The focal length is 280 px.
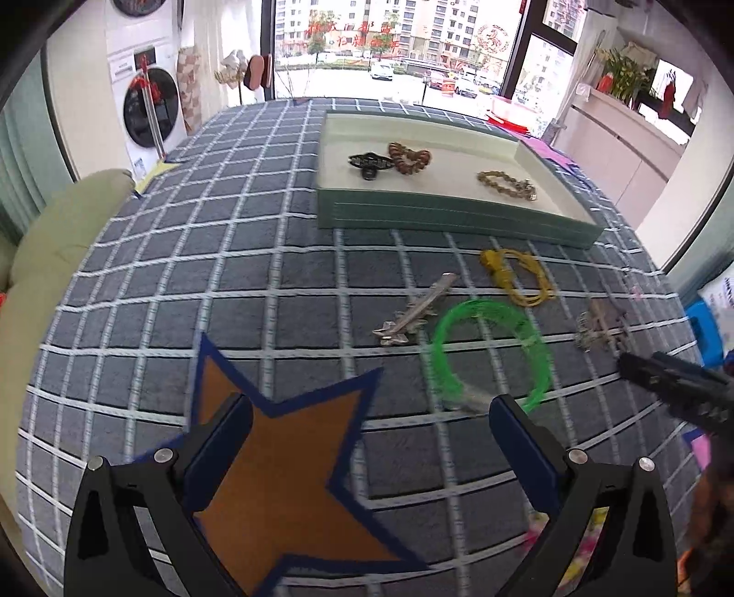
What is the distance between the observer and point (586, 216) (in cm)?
23.6

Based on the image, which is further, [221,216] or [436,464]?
[221,216]

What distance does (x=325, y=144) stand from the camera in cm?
28.6

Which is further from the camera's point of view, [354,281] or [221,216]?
[221,216]

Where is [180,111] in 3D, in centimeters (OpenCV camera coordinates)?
(-117.2, -125.0, 110.5)

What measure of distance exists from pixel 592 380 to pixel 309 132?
0.407 meters

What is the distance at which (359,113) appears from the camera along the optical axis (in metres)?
0.294

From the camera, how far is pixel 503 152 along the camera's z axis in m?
0.332

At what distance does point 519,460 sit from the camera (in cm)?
7.7

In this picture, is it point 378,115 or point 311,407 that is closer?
point 311,407

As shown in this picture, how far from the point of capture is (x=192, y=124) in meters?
1.265

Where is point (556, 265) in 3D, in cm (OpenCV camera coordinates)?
(16.8, -4.4, 21.3)

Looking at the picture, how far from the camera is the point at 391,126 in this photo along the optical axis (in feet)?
1.007

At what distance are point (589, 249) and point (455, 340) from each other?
228mm

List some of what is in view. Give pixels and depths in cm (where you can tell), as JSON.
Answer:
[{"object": "cushion", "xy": [54, 257]}, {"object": "washing machine", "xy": [167, 98]}, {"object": "silver hair clip", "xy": [414, 312], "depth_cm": 16.1}, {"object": "silver watch", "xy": [599, 328], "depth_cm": 17.9}, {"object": "green bangle", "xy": [534, 359]}, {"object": "gold chain bracelet", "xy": [505, 183]}]

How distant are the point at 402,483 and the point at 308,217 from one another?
0.624 feet

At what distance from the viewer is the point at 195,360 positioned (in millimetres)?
135

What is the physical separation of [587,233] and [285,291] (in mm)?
287
